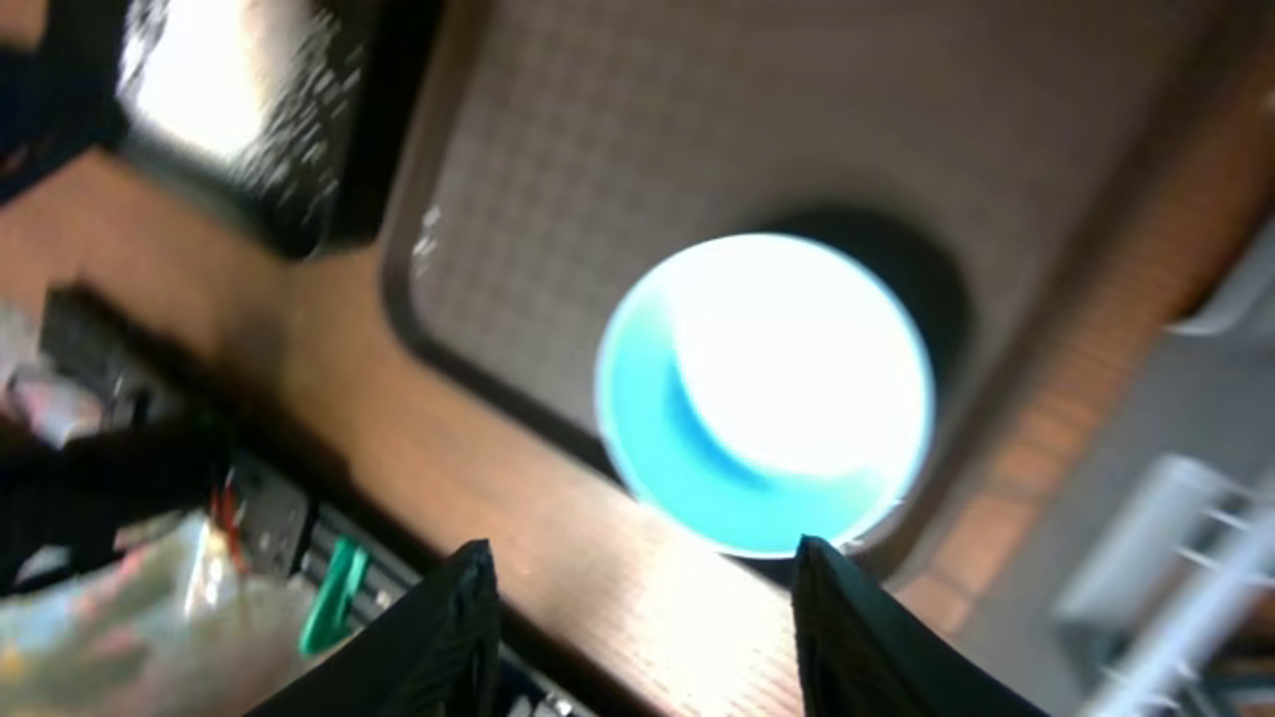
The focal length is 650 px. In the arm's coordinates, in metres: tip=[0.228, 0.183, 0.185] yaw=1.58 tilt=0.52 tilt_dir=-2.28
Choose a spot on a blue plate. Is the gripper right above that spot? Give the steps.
Blue plate: at (750, 510)
Spot straight below the gripper: (816, 401)
Error right in the picture ≈ -0.023 m
Error up in the picture ≈ -0.045 m
Picture right, in the arm's axes = (cos(yaw), sin(yaw)) = (cos(1.58), sin(1.58)) = (-0.009, 1.000)
Picture up, in the arm's axes = (-sin(yaw), cos(yaw)) = (-1.000, -0.009)
Move = error right × picture right + error up × picture up = -0.023 × (-0.009, 1.000) + (-0.045) × (-1.000, -0.009) = (0.045, -0.023) m
Goal = tip + move = (0.228, 0.183) + (0.045, -0.023) = (0.273, 0.160) m
Length of the move = √(0.045² + (-0.023)²) = 0.051 m
Lined up (within 0.02 m)? 0.051 ≥ 0.02, so no
